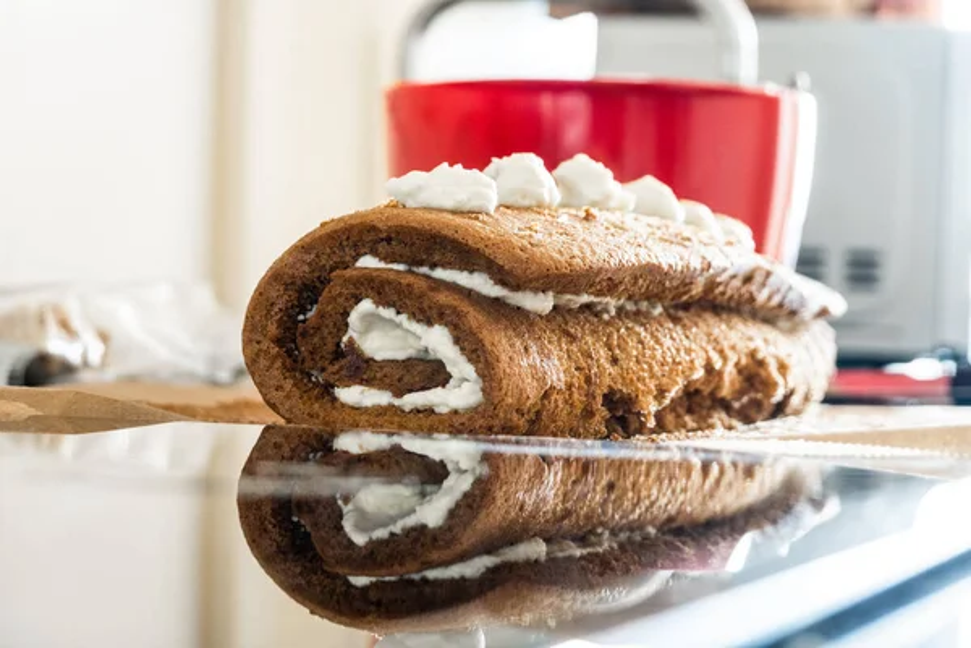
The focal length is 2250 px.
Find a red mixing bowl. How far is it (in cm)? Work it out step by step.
Location: (627, 138)
Endpoints: (387, 106), (811, 161)
Apparent span = √((811 - 387)² + (161 - 106)²) = 428 px
Real span ≈ 24.0 cm
Depth = focal length · real span / apparent span = 2250 · 24.0 / 428 = 126.2 cm
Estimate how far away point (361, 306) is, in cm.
90.2
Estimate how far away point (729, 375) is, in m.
1.089
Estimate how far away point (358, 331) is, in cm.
91.0
